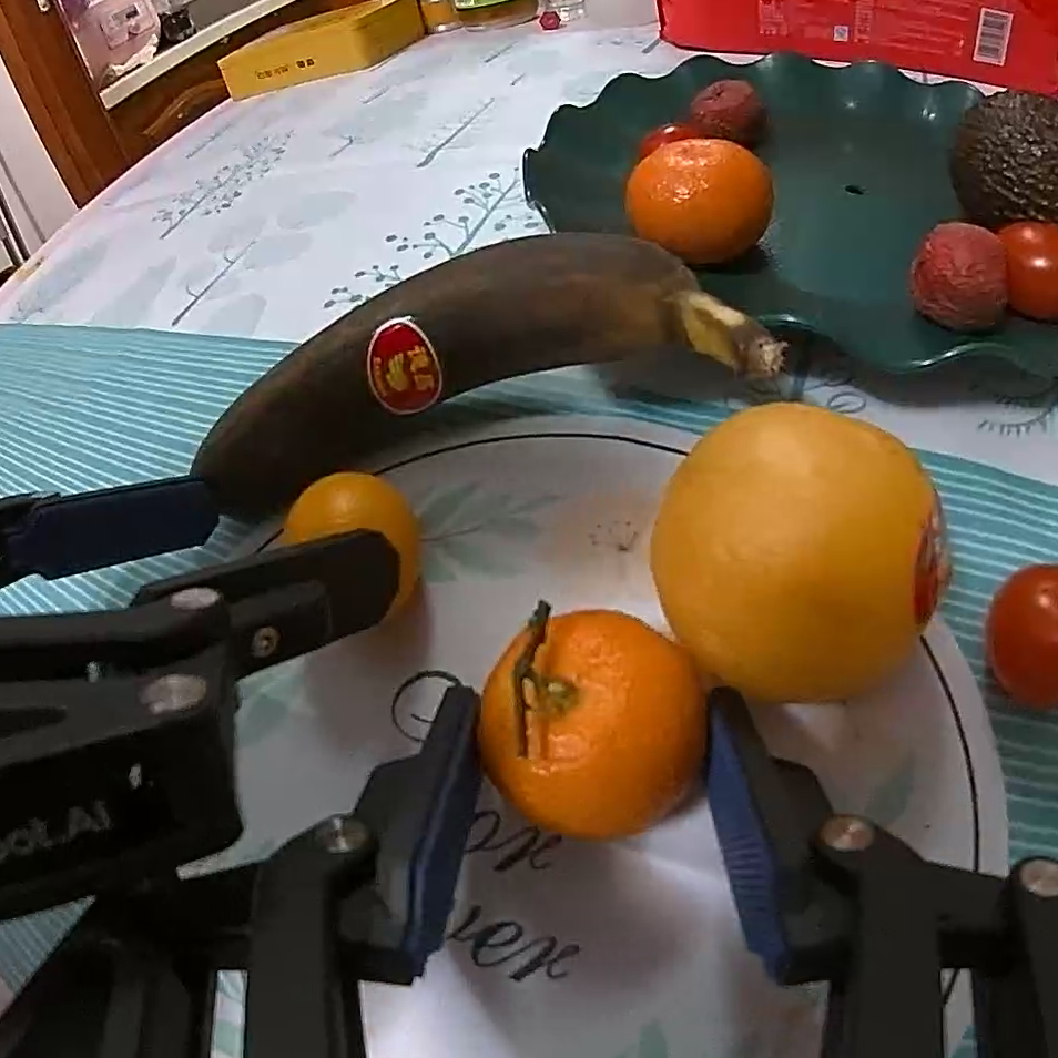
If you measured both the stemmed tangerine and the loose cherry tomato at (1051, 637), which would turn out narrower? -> The loose cherry tomato
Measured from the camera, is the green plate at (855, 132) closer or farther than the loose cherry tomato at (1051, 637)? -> Farther
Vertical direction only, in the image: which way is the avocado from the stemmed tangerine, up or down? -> Up
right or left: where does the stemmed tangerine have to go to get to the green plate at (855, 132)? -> Right
